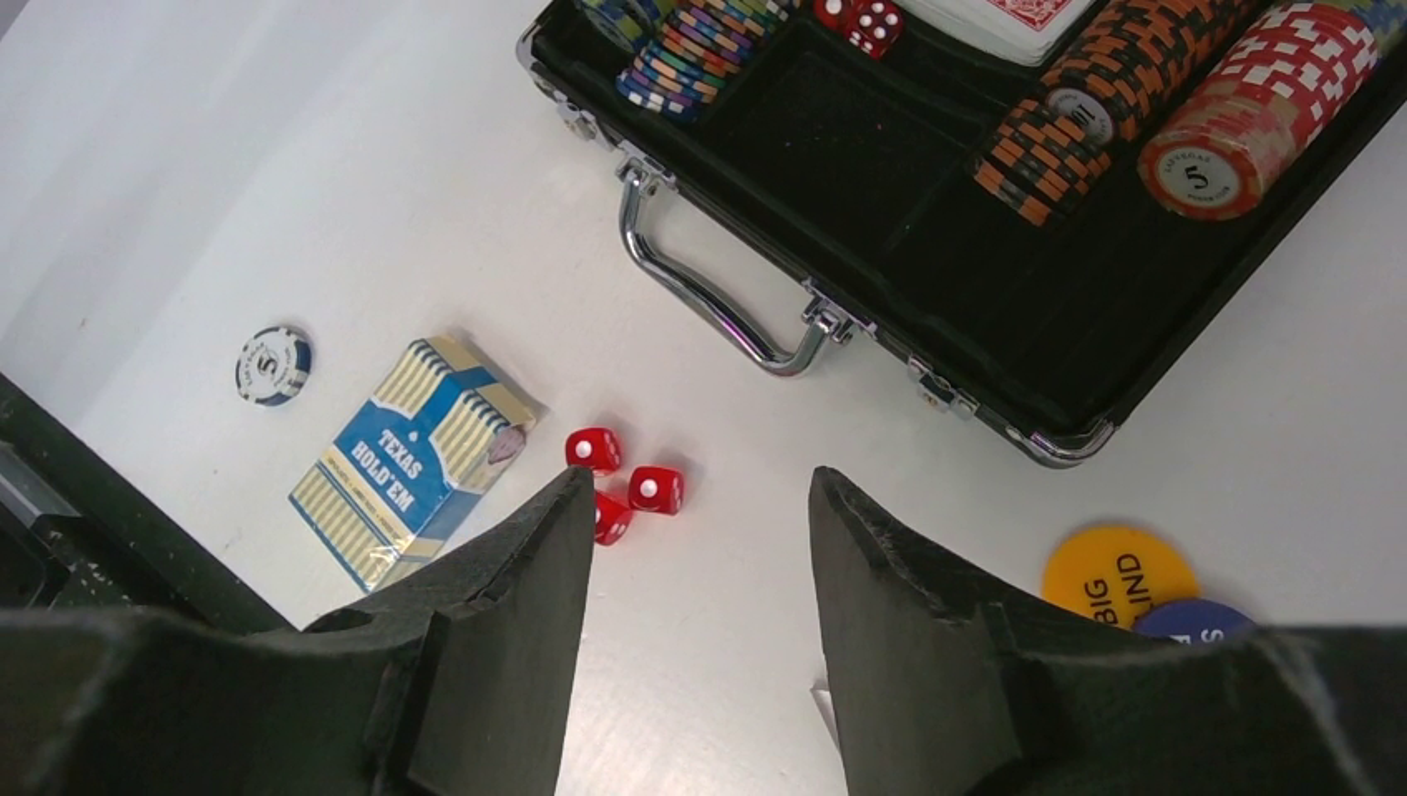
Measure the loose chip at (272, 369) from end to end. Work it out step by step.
Real size ≈ 4.1 cm
Endpoints: (272, 327), (272, 405)
Size in pixels = 405 - 327 = 78 px
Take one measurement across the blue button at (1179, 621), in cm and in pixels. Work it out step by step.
Real size ≈ 3.4 cm
Endpoints: (1139, 621), (1251, 621)
Size in pixels = 1251 - 1139 = 112 px
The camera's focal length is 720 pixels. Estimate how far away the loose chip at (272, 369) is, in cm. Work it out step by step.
Distance = focal length × real size / size in pixels = 720 × 4.1 / 78 = 37.8 cm
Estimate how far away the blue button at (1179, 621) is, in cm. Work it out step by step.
Distance = focal length × real size / size in pixels = 720 × 3.4 / 112 = 21.9 cm
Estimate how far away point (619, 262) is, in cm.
32.7
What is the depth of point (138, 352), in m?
0.391
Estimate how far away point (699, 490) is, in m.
0.292
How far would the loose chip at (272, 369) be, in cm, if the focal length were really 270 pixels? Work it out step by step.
Distance = focal length × real size / size in pixels = 270 × 4.1 / 78 = 14.2 cm
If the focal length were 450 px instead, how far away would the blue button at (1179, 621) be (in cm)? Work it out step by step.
Distance = focal length × real size / size in pixels = 450 × 3.4 / 112 = 13.7 cm
